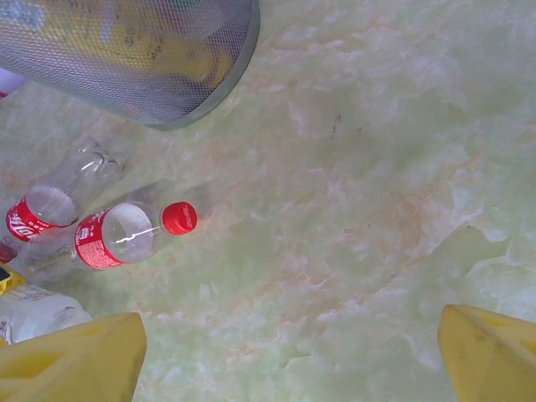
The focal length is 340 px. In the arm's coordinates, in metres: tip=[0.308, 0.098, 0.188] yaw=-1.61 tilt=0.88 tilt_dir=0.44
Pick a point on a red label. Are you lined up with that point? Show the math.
Red label: at (93, 251)
Where the gripper would land, going straight down: (414, 310)
Error right in the picture ≈ -0.282 m
Error up in the picture ≈ 0.059 m
Picture right, in the arm's axes = (cos(yaw), sin(yaw)) = (cos(-1.61), sin(-1.61)) = (-0.039, -0.999)
Picture up, in the arm's axes = (-sin(yaw), cos(yaw)) = (0.999, -0.039)
Move = error right × picture right + error up × picture up = -0.282 × (-0.039, -0.999) + 0.059 × (0.999, -0.039) = (0.070, 0.279) m
Target = tip + move = (0.308, 0.098) + (0.070, 0.279) = (0.378, 0.377) m
Distance to move = √(0.070² + 0.279²) = 0.288 m
Lined up (within 0.02 m)? 0.288 ≥ 0.02, so no
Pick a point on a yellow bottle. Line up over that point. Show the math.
Yellow bottle: at (83, 16)
Where the gripper would land, going straight down: (414, 310)
Error right in the picture ≈ -0.164 m
Error up in the picture ≈ 0.201 m
Picture right, in the arm's axes = (cos(yaw), sin(yaw)) = (cos(-1.61), sin(-1.61)) = (-0.039, -0.999)
Picture up, in the arm's axes = (-sin(yaw), cos(yaw)) = (0.999, -0.039)
Move = error right × picture right + error up × picture up = -0.164 × (-0.039, -0.999) + 0.201 × (0.999, -0.039) = (0.207, 0.156) m
Target = tip + move = (0.308, 0.098) + (0.207, 0.156) = (0.515, 0.254) m
Distance to move = √(0.207² + 0.156²) = 0.259 m
Lined up before moving (within 0.02 m)? 0.259 ≥ 0.02, so no
